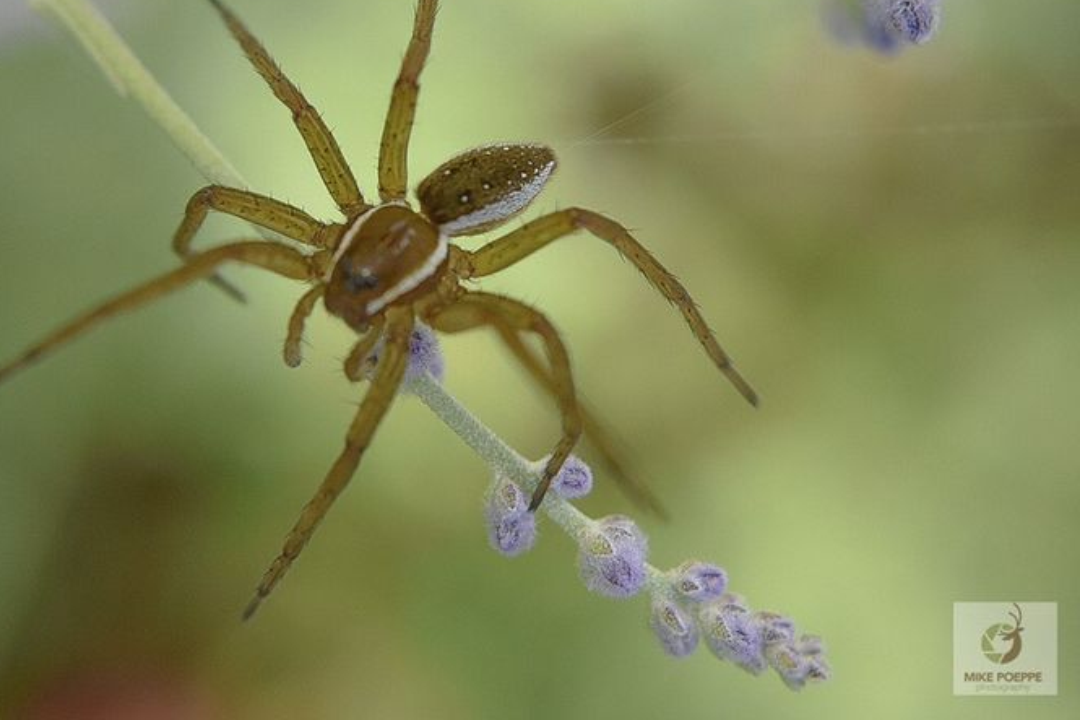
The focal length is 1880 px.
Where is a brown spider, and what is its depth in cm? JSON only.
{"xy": [400, 255], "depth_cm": 10.4}
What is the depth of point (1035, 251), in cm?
14.4
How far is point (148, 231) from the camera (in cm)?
14.0
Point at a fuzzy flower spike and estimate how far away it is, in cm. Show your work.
Position in the image: (619, 553)
Edges: (408, 387), (804, 683)
Apparent span = √((804 − 408)² + (683 − 387)²) = 494 px
Physical span ≈ 2.2 cm
Depth = focal length × physical span / apparent span = 1880 × 2.2 / 494 = 8.4 cm
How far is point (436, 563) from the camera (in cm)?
13.6
